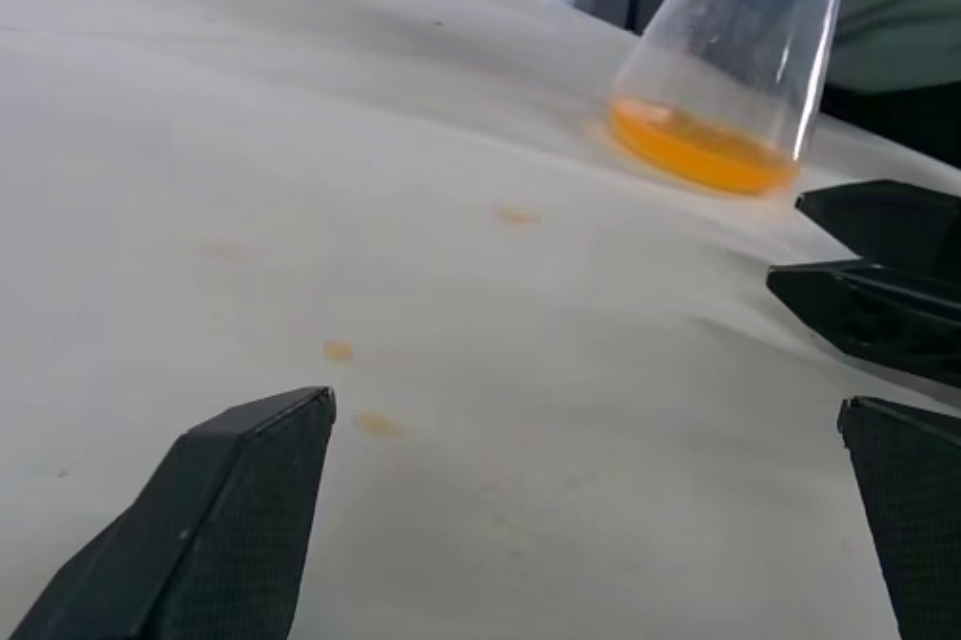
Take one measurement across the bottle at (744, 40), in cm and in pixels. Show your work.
Actual size ≈ 7.9 cm
Endpoints: (651, 20), (827, 59)
Apparent size = √((827 - 651)² + (59 - 20)²) = 180 px
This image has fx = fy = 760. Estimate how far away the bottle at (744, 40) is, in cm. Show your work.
Depth = focal length × actual size / apparent size = 760 × 7.9 / 180 = 33.4 cm
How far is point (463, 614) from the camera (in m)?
0.102
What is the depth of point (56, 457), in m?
0.104
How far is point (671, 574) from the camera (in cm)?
12.1
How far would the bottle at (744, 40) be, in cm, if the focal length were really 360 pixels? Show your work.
Depth = focal length × actual size / apparent size = 360 × 7.9 / 180 = 15.8 cm
